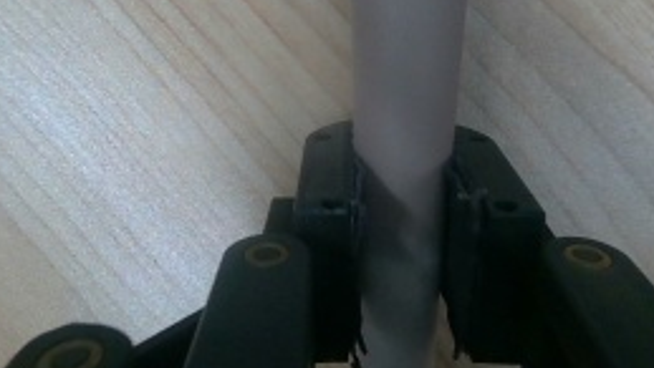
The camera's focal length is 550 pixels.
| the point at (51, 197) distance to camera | 112 mm |
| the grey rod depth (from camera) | 71 mm |
